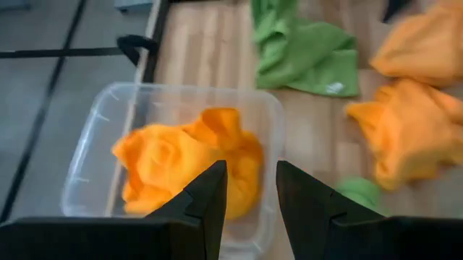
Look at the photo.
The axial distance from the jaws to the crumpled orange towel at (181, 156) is 15.4 centimeters.
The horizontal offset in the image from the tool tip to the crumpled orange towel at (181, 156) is 7.2 centimeters left.
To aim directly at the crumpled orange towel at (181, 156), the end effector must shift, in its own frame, down.
